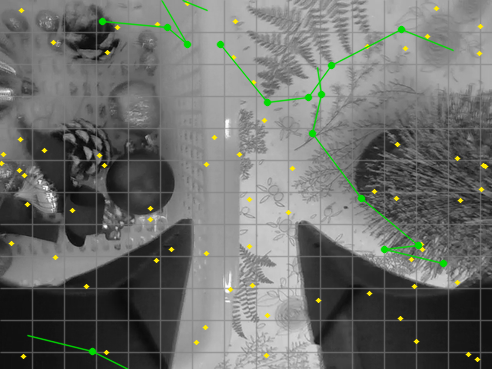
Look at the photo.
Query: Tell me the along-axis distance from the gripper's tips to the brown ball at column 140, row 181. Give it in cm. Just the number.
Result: 5.5
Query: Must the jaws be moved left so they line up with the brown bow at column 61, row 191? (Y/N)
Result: Y
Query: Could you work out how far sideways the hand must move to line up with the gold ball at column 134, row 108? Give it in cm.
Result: left by 7.3
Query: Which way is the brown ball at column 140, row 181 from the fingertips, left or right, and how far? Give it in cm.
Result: left by 7.2
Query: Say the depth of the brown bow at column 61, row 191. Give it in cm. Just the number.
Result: 19.7
